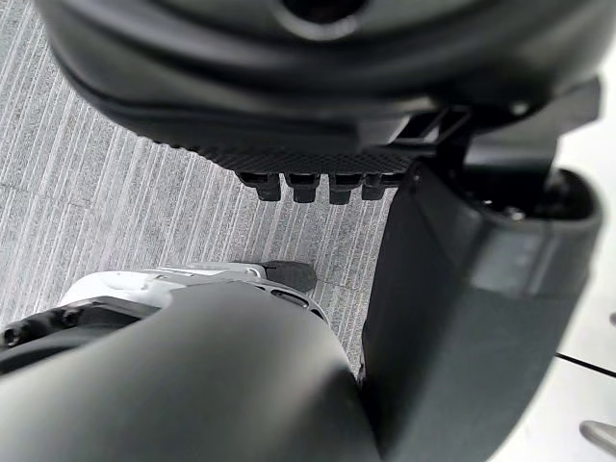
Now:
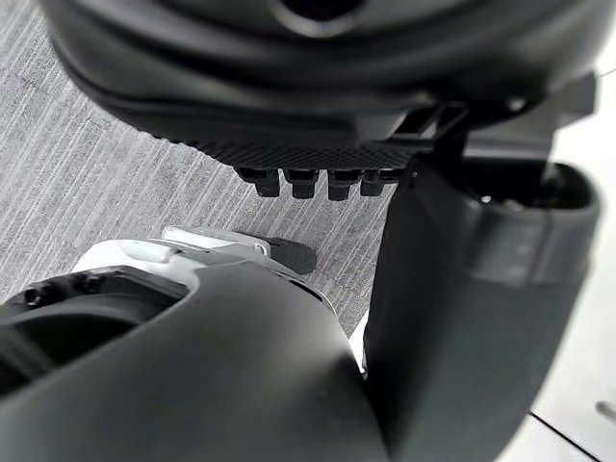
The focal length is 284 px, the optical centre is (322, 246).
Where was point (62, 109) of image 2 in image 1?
[43, 201]
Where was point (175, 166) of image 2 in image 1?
[158, 222]
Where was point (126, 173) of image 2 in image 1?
[115, 242]
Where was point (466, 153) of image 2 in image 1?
on the gripper
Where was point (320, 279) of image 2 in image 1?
[326, 289]
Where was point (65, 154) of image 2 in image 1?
[57, 240]
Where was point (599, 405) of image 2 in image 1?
[614, 321]
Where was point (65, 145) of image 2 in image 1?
[55, 233]
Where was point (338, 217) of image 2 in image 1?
[325, 224]
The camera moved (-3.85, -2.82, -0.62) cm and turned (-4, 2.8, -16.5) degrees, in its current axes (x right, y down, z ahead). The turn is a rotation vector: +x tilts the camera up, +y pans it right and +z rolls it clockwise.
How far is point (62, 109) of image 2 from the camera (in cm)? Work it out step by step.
Same point in image 1: (43, 201)
Lens distortion: too large to triangulate
Depth ≈ 53.8 cm
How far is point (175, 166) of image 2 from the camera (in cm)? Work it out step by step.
Same point in image 1: (158, 222)
Lens distortion: small
With the camera's turn undone = (158, 222) rotated by (4, -2.8, 16.5) degrees = (154, 151)
Shift in x = 154 − 175 = -21 px
Pixels from centre = 154 − 322 = -168 px
Depth = (focal length × move right − pixels from centre × move ahead) / shift = (284 × (-3.85) − (-168) × (-0.62)) / (-21) = (-1093.4 − 104.16) / (-21) = -1197.56 / (-21) = 57.0 cm
